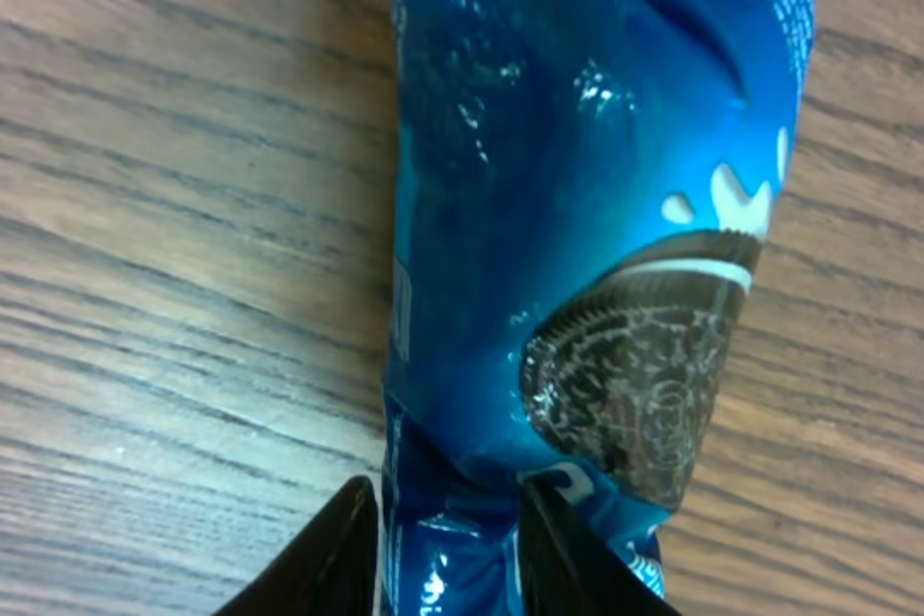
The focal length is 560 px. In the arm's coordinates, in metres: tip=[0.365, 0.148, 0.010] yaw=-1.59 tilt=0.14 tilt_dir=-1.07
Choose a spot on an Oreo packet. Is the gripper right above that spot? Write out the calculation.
Oreo packet: pixel (599, 112)
Going straight down, the gripper lands at: (443, 509)
Offset right in the picture ≈ 0.020 m
Offset up in the picture ≈ 0.064 m
Picture right, in the arm's axes = (cos(yaw), sin(yaw)) = (cos(-1.59), sin(-1.59)) = (-0.019, -1.000)
Picture up, in the arm's axes = (-sin(yaw), cos(yaw)) = (1.000, -0.019)
Move = offset right × picture right + offset up × picture up = 0.020 × (-0.019, -1.000) + 0.064 × (1.000, -0.019) = (0.064, -0.021) m
Goal = tip + move = (0.365, 0.148) + (0.064, -0.021) = (0.429, 0.127) m
Distance to move = √(0.064² + (-0.021)²) = 0.067 m
Lined up (within 0.02 m)? 0.067 ≥ 0.02, so no
